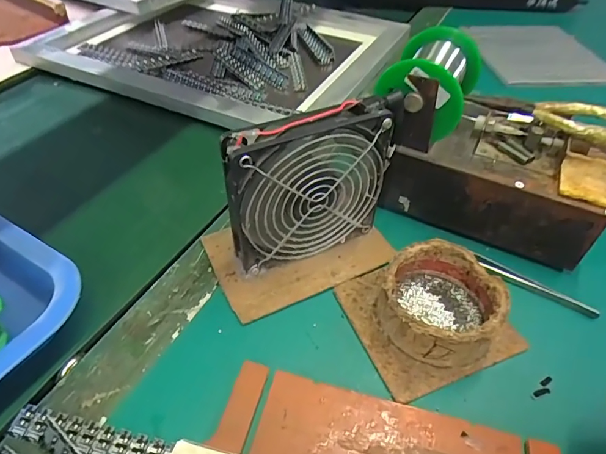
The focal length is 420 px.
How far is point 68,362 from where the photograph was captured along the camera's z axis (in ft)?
0.993

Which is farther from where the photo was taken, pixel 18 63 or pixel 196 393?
pixel 18 63

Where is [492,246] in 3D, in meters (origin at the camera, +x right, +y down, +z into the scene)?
(0.168, 0.018, 0.375)

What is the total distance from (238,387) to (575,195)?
28.0 centimetres

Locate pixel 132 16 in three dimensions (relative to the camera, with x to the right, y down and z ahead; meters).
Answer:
(-0.262, -0.326, 0.654)

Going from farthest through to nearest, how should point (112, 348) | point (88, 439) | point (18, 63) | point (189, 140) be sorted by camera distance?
point (18, 63) > point (189, 140) > point (112, 348) > point (88, 439)

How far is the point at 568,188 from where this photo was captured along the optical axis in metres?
0.320

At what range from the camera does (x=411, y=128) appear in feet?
1.122

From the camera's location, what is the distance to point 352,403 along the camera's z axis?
269 mm

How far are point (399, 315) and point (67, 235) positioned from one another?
0.979 ft

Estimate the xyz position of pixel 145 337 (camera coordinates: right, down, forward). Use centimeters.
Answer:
(-11.4, 8.0, 30.6)

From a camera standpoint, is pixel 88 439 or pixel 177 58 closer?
pixel 88 439

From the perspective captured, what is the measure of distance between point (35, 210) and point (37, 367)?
6.52 inches

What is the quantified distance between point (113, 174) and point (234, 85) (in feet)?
0.654

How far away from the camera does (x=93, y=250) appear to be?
37.3 cm

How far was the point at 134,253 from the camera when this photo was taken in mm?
371

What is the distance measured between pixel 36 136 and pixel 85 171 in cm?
10.3

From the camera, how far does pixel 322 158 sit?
0.940ft

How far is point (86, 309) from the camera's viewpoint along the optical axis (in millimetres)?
328

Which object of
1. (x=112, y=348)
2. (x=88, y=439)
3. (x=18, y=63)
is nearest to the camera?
(x=88, y=439)

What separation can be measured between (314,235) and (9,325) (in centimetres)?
24.2

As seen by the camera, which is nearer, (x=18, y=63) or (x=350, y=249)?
(x=350, y=249)

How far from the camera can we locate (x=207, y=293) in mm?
335
